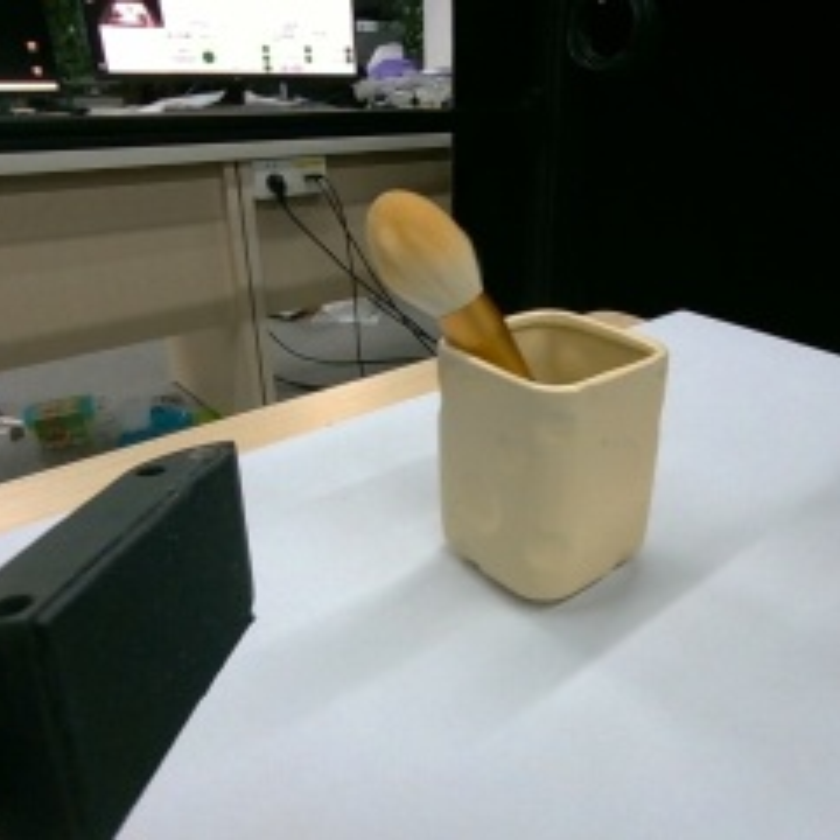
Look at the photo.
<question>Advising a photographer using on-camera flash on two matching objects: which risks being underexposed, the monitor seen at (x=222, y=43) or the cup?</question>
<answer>The monitor.</answer>
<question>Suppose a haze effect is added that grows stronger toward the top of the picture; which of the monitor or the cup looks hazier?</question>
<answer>The monitor.</answer>
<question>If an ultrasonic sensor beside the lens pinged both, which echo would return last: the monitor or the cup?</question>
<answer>The monitor.</answer>
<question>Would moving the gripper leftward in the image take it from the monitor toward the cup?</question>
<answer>No.</answer>
